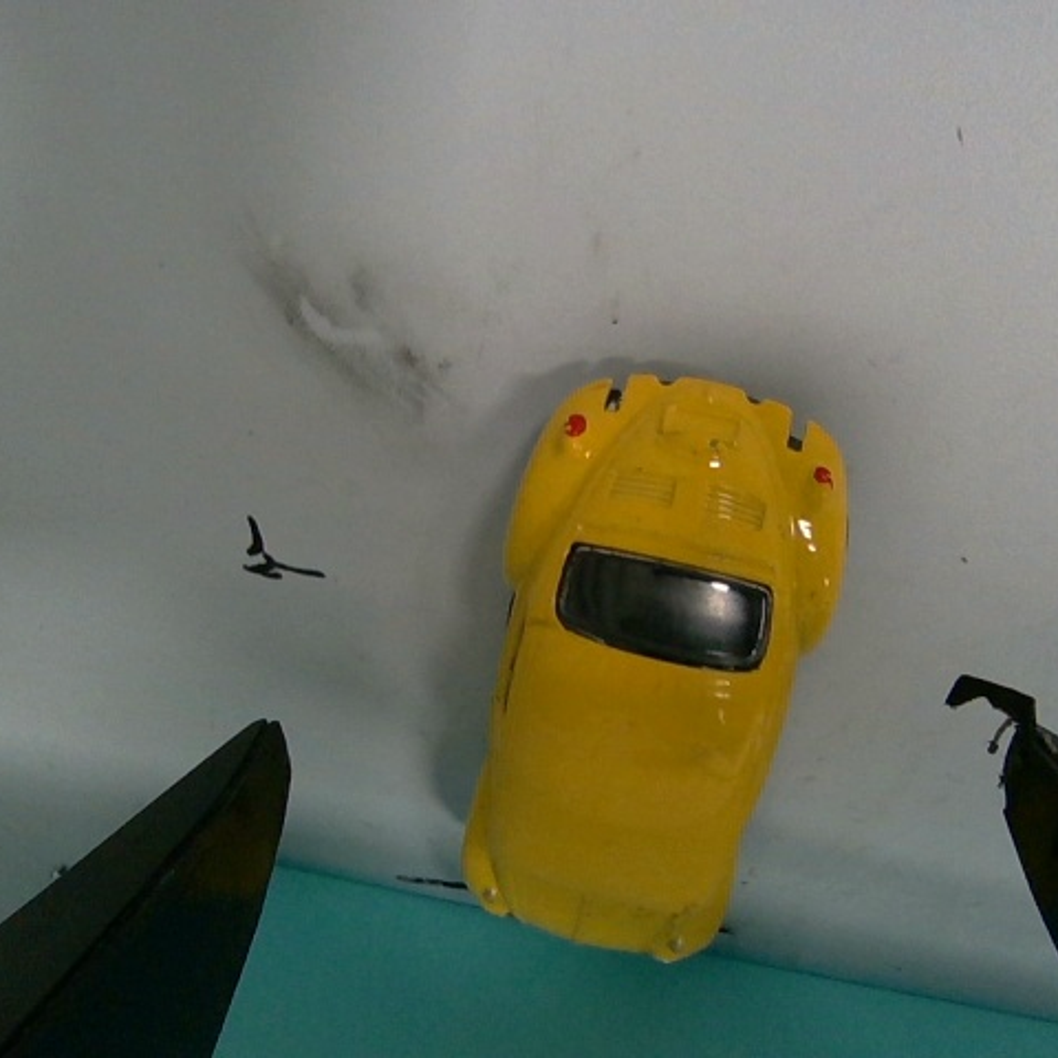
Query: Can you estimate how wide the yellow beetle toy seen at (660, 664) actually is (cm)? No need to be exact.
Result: 4 centimeters.
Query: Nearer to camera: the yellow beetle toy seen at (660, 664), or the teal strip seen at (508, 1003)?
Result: The yellow beetle toy.
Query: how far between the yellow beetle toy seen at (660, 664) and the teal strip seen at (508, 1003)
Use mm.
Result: 98 millimeters.
